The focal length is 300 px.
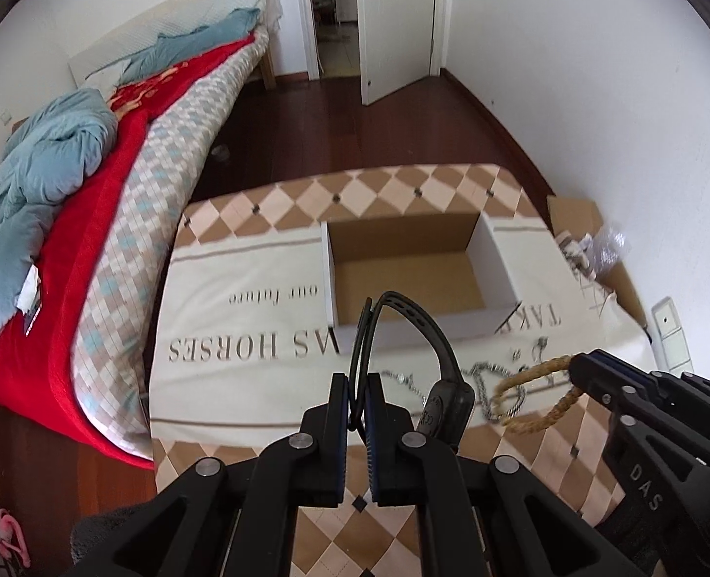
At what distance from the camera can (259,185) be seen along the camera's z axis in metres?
1.132

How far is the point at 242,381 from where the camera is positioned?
0.294 metres

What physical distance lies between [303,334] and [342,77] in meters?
2.097

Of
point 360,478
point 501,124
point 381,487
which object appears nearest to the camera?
point 381,487

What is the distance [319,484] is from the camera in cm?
6.6

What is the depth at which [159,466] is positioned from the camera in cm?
23.8

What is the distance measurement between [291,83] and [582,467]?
2332 millimetres

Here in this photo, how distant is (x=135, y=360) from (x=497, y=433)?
48.5cm

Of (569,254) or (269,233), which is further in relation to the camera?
(569,254)

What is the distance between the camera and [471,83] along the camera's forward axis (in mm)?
1399

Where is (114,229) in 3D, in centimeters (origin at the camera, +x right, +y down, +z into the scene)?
(-42.3, -11.0, 40.0)

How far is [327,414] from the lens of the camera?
0.090m

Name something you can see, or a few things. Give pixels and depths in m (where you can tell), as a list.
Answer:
- bed (106, 205): 0.402 m
- black smartwatch (442, 387)

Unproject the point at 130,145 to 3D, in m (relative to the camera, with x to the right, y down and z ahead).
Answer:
(-0.519, -0.340, 0.496)

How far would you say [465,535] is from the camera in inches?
1.70

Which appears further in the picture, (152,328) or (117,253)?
(152,328)

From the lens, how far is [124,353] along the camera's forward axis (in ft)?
1.092

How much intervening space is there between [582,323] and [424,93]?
5.845 ft
